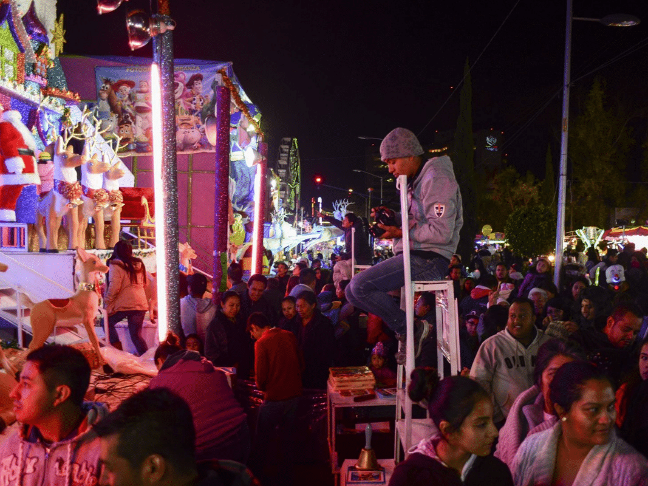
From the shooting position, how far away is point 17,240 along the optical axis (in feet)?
40.0

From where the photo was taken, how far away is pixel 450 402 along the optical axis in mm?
2677

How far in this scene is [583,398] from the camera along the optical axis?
2.57 m

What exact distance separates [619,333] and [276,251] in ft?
69.7

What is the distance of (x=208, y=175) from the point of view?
2112 cm

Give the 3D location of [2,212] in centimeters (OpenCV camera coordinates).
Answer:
(-634, -60, 1127)

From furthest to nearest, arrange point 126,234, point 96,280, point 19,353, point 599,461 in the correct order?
1. point 126,234
2. point 96,280
3. point 19,353
4. point 599,461

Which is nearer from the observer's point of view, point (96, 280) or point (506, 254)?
point (96, 280)

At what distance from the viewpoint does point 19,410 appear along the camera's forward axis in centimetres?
265

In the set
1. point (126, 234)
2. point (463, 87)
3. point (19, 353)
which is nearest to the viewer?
point (19, 353)

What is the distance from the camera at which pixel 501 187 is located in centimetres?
5464

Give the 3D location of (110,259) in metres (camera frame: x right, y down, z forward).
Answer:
(-3.32, 0.26, 8.90)

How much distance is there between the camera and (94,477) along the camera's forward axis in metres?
2.53

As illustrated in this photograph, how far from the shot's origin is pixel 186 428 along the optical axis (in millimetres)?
2066

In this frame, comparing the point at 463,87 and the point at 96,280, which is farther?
the point at 463,87

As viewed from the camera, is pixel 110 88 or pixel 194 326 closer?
pixel 194 326

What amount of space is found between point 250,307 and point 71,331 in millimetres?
3238

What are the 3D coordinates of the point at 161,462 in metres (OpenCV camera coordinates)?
(-0.56, 0.75, 1.96)

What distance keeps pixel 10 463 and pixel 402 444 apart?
2.48 m

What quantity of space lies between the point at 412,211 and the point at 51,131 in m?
12.6

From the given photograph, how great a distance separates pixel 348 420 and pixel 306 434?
0.91 meters

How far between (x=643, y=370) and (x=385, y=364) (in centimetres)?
332

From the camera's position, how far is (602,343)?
4.91 m
